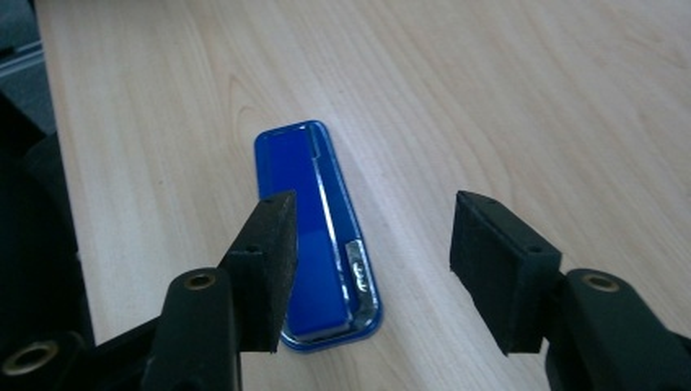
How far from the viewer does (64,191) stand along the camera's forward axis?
0.32 meters

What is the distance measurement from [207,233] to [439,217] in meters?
0.14

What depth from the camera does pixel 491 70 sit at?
0.25 meters

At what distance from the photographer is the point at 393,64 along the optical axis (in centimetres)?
25.3

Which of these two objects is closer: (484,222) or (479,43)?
(484,222)

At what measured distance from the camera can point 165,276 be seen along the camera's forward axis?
208 millimetres

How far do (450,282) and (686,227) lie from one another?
13.8cm

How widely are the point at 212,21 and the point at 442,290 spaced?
0.26m

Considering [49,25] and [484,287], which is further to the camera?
[49,25]

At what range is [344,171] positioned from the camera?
0.738ft

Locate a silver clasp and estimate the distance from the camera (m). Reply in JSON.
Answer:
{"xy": [359, 272], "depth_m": 0.187}

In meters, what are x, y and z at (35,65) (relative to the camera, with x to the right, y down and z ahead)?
(-0.982, -0.410, 1.116)

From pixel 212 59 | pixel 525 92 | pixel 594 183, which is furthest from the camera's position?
pixel 212 59

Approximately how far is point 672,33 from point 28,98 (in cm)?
147.2

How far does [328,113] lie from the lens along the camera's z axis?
0.24 m

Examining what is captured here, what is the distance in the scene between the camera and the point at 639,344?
0.169 feet

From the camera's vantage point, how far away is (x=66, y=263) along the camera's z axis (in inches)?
11.09

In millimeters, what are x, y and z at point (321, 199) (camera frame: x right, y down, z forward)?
(-13, 3, 201)
